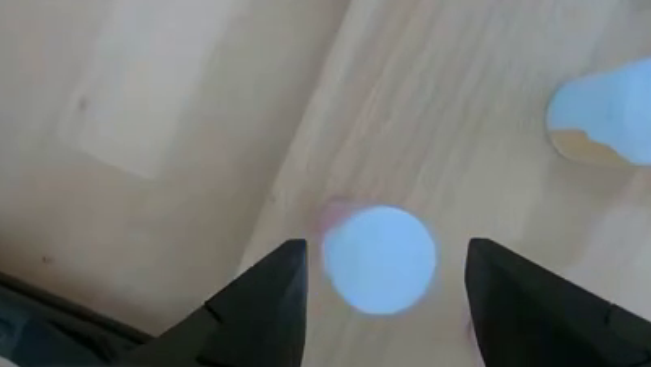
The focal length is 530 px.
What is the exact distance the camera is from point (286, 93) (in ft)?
0.75

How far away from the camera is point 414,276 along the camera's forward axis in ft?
0.42

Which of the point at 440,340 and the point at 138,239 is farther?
the point at 138,239

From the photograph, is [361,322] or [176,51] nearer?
[361,322]

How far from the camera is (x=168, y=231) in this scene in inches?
8.91

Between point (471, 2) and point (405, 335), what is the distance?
12.6cm

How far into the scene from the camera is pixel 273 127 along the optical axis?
230 mm

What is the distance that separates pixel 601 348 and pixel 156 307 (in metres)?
0.20

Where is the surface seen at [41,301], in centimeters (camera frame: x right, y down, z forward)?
(-11.3, 4.7, 21.1)

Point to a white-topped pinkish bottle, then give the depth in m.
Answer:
(377, 262), 0.126 m

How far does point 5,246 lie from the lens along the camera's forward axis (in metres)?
0.22

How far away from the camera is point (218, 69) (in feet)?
0.74

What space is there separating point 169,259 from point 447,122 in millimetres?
129

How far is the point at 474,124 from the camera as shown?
0.20m

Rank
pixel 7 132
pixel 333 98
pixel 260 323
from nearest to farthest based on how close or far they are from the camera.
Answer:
pixel 260 323, pixel 333 98, pixel 7 132

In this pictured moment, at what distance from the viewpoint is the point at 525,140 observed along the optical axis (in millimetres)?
199

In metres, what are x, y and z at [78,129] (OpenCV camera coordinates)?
(-0.103, -0.023, 0.220)
